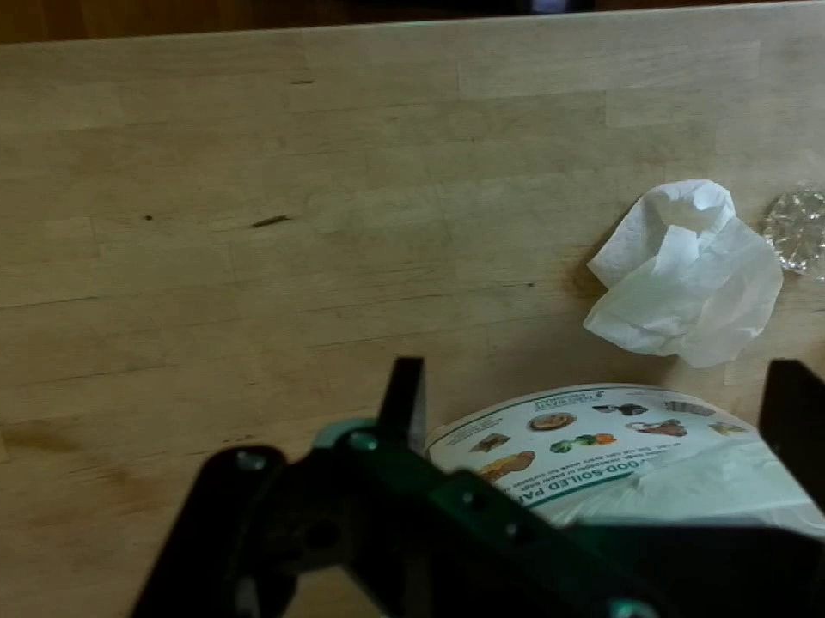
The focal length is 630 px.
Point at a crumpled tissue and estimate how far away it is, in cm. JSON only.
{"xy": [683, 269], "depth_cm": 38.1}
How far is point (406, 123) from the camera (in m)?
0.367
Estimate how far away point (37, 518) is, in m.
0.388
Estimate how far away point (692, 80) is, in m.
0.390
